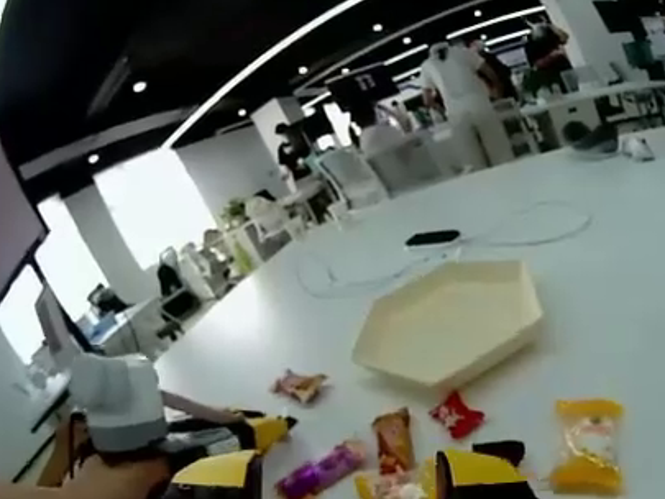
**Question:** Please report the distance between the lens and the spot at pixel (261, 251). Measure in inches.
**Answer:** The spot at pixel (261, 251) sits about 158.2 inches away.

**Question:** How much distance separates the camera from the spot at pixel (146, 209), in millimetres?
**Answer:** 4699 millimetres, roughly.

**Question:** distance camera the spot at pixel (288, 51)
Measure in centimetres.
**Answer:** Depth: 463.8 centimetres.

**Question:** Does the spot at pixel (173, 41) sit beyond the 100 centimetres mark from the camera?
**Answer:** Yes

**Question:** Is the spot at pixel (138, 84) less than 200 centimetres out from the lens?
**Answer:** No

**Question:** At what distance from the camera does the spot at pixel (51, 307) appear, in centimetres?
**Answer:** Its depth is about 74.3 centimetres.

